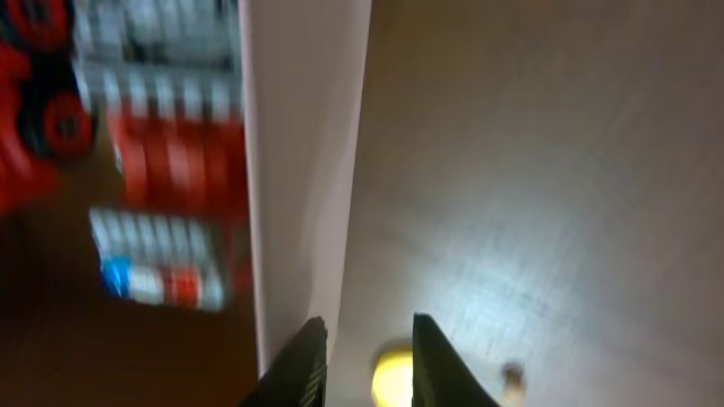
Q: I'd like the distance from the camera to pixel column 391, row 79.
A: Pixel column 391, row 79 sits about 14.3 centimeters away.
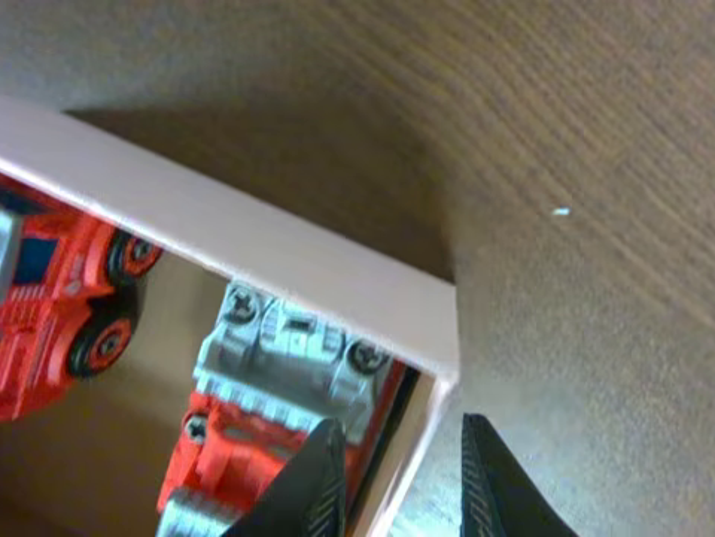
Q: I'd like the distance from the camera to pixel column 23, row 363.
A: Pixel column 23, row 363 sits about 17.6 centimeters away.
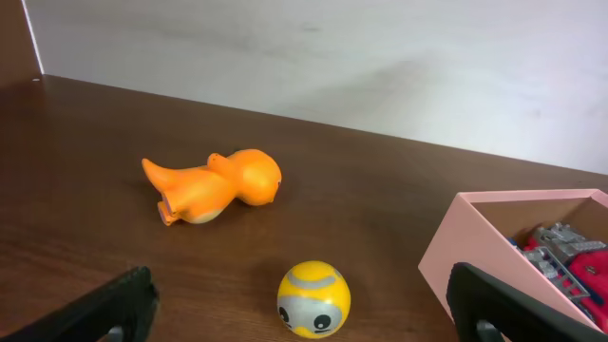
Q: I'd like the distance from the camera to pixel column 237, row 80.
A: Pixel column 237, row 80 sits about 60.0 centimeters away.
